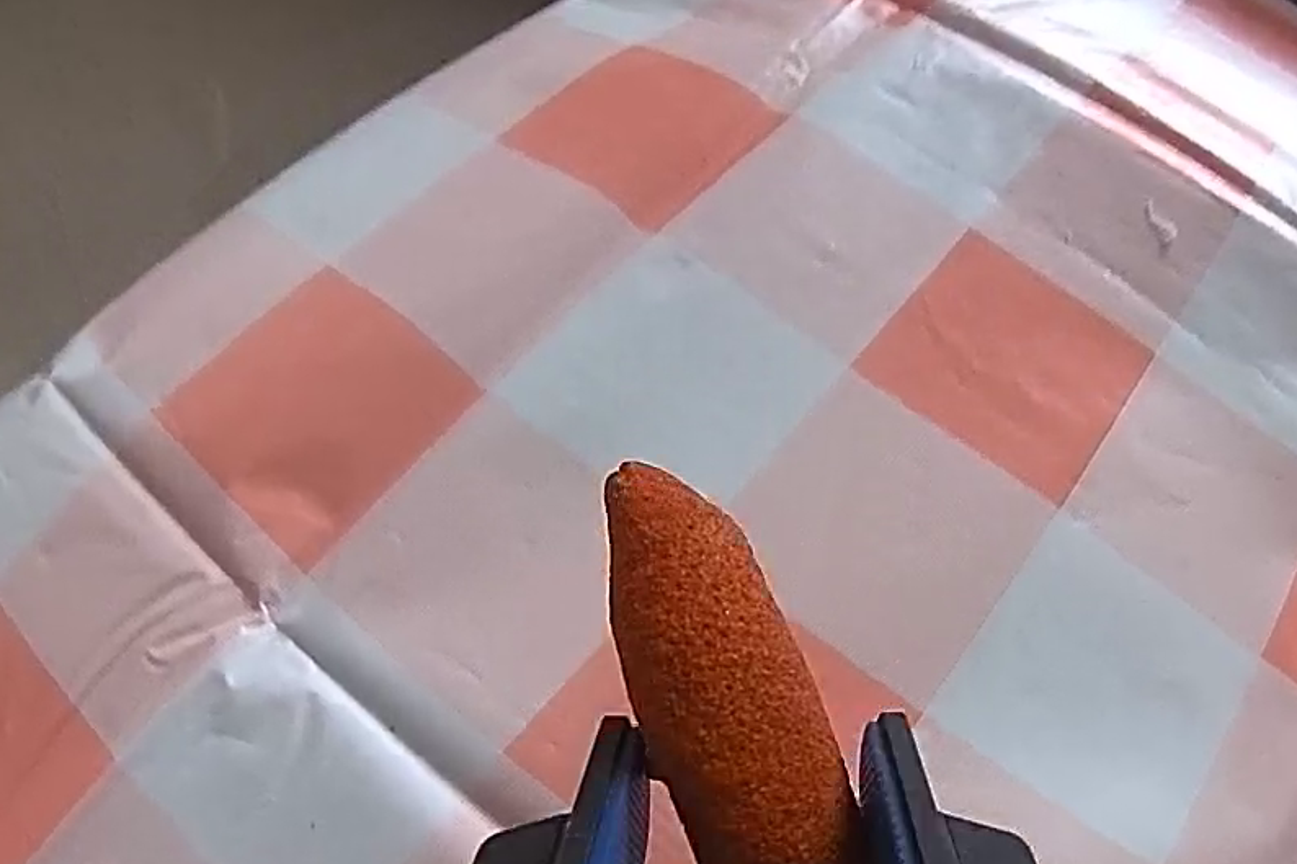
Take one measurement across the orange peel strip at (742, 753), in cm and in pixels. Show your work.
Actual span ~ 2.0 cm
Edge pixels: (661, 782), (832, 723)
Span in the image = sqrt((832 - 661)**2 + (782 - 723)**2) = 181 px
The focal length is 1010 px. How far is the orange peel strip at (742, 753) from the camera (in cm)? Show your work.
Distance from the camera = focal length * actual span / span in the image = 1010 * 2.0 / 181 = 11.2 cm
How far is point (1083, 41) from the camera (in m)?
0.283
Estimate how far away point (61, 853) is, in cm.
15.0
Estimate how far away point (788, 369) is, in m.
0.217
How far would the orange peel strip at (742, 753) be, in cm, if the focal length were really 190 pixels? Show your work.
Distance from the camera = focal length * actual span / span in the image = 190 * 2.0 / 181 = 2.1 cm
